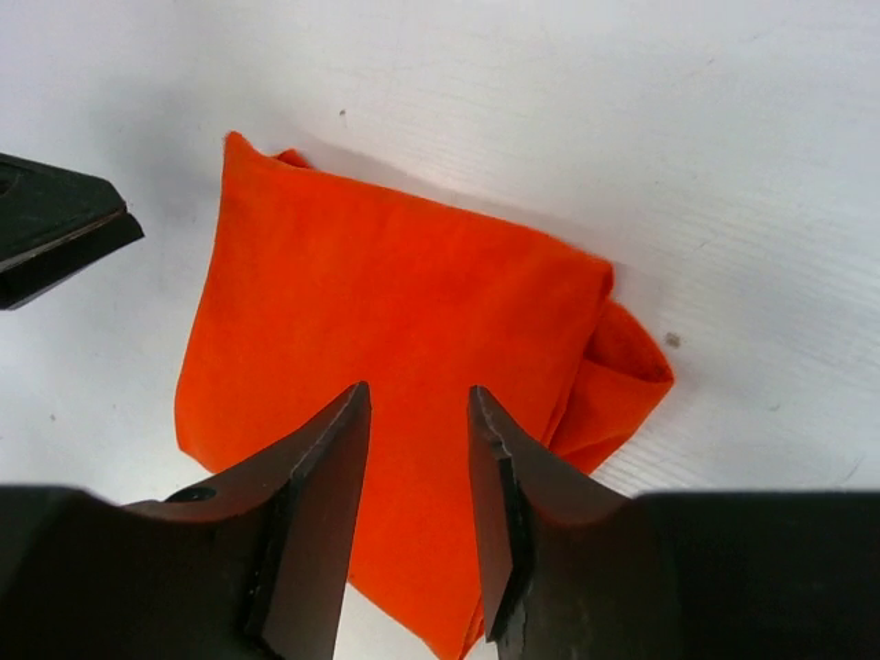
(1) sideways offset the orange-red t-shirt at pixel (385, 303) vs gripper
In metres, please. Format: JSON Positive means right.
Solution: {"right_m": -0.020}
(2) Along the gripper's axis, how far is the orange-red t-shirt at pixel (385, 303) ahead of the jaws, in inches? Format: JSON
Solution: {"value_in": 3.6}
